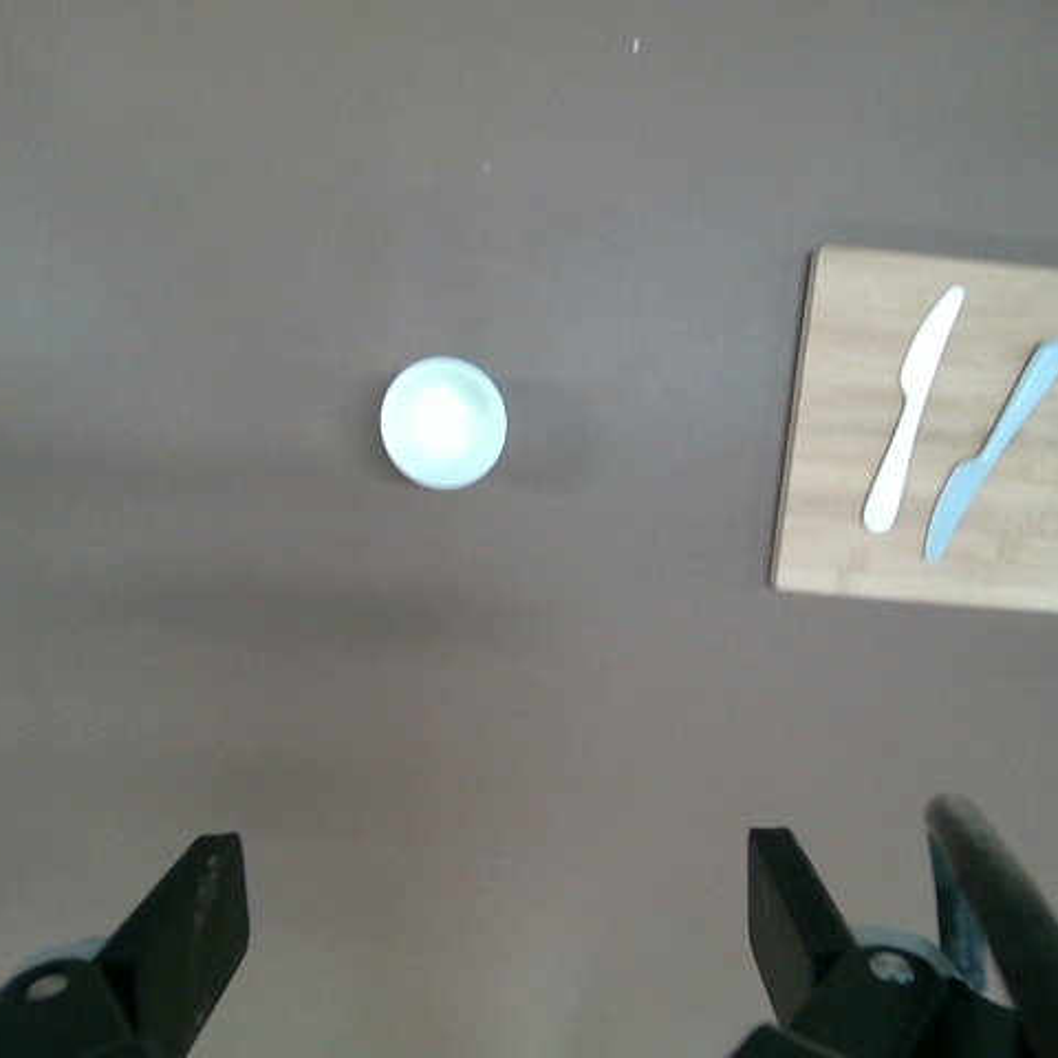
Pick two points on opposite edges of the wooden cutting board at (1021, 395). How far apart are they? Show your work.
Physical size ≈ 23.9 cm
Edge pixels: (1000, 607), (1035, 267)
Size in the image = √((1035 − 1000)² + (607 − 267)²) = 342 px
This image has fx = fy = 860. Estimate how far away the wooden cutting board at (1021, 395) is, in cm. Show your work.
Distance = focal length × physical size / size in the image = 860 × 23.9 / 342 = 60.1 cm
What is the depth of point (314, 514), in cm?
60.5
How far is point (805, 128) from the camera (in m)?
0.575
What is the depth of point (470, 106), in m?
0.566
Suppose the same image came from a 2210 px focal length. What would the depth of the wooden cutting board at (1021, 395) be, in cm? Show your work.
Distance = focal length × physical size / size in the image = 2210 × 23.9 / 342 = 154.4 cm
